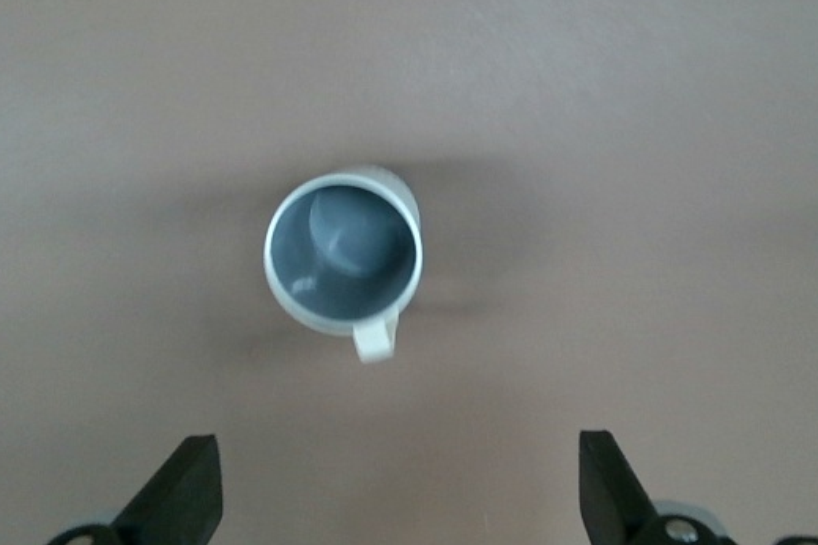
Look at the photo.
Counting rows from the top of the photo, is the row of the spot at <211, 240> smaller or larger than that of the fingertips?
smaller
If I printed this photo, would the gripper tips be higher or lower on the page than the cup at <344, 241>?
lower
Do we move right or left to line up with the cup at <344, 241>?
left
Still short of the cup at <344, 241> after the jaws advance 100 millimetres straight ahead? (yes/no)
yes
